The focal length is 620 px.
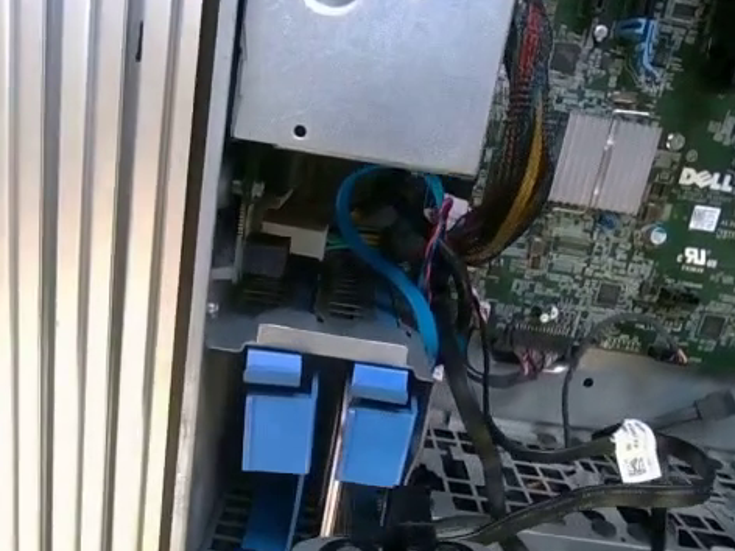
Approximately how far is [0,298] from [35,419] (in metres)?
0.076

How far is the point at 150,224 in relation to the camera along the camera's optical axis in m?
0.325

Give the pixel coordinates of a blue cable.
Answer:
(393, 273)

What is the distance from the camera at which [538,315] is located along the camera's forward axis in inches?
12.55

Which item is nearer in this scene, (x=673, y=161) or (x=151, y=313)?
(x=673, y=161)

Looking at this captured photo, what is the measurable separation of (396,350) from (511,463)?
17.1 centimetres

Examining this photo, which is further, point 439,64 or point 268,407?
point 268,407

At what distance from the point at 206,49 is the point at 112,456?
0.962ft

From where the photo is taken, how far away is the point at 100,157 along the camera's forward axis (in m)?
0.316

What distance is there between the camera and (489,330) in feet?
1.048

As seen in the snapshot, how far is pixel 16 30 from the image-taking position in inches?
11.77

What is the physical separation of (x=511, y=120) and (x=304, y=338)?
10.8 centimetres

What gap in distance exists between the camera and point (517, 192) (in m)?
0.227

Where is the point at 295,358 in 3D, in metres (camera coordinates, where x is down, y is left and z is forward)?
(0.025, 0.021, 0.179)

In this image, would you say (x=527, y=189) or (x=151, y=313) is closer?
(x=527, y=189)

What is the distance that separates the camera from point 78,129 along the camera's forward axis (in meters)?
0.312

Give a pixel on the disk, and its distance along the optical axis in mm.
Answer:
(315, 414), 185 mm

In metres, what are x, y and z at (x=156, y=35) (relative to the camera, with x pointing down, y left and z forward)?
(-0.118, 0.104, 0.305)

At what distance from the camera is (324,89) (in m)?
0.152

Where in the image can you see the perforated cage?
(581, 483)
